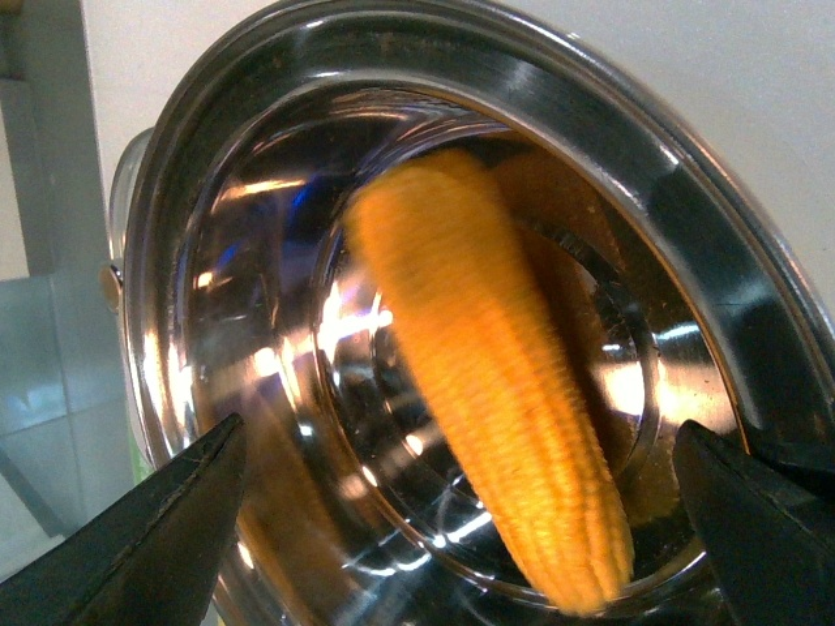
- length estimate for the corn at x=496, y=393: 0.145 meters
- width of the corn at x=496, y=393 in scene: 0.045 meters
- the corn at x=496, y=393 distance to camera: 0.155 meters
